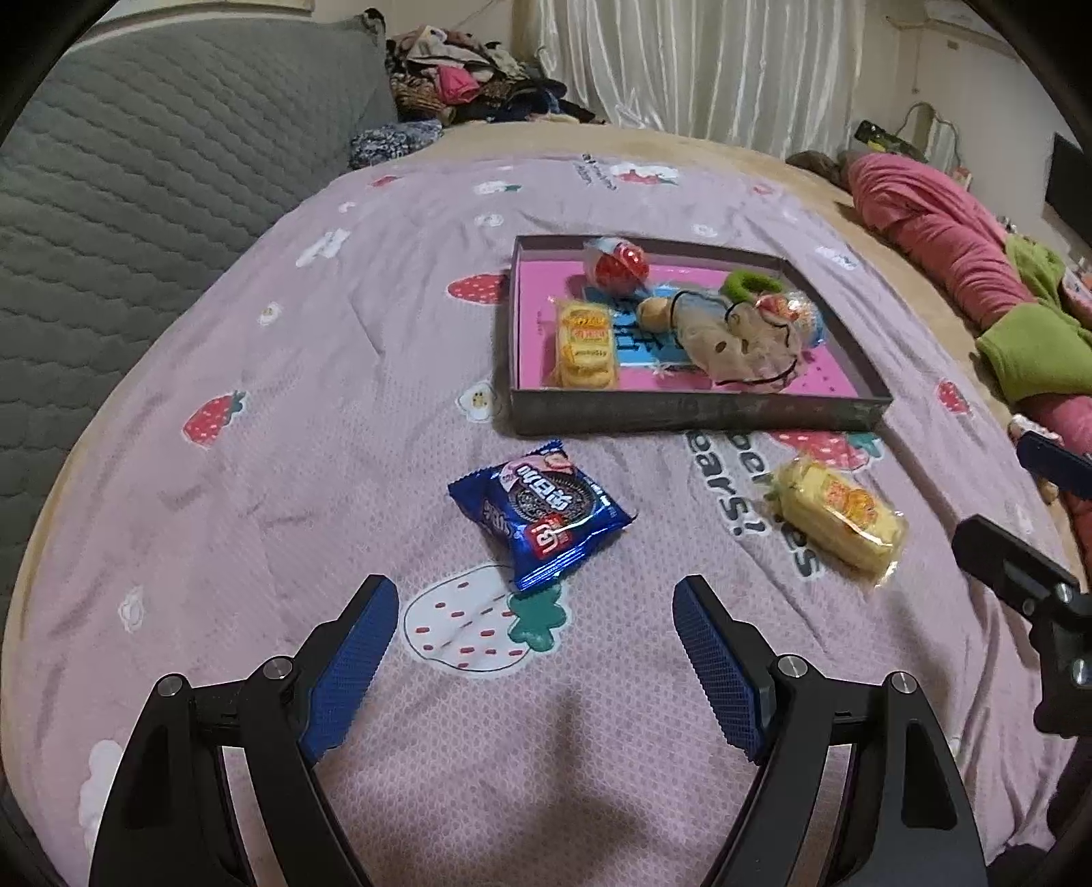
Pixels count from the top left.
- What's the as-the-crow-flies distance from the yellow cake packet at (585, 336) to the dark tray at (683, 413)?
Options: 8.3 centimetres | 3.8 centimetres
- 8.3 centimetres
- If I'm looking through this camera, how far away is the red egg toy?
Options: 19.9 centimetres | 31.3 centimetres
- 31.3 centimetres
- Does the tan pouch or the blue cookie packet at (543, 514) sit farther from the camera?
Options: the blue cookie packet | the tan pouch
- the tan pouch
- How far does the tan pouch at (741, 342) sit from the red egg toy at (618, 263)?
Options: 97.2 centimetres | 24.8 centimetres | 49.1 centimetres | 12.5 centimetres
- 12.5 centimetres
